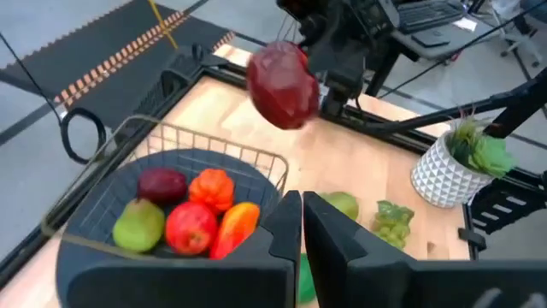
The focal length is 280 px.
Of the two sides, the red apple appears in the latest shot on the left.
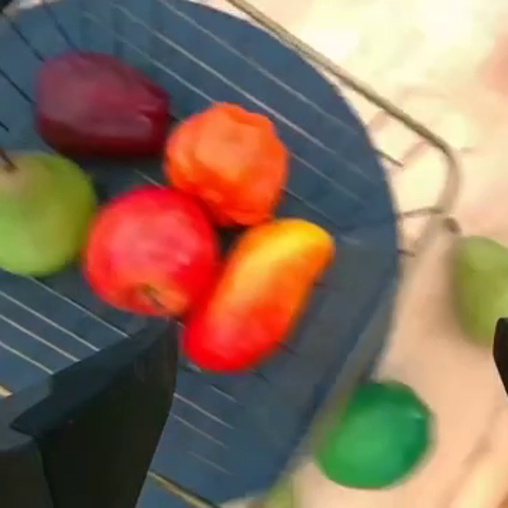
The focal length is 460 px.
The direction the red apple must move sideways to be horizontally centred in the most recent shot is right.
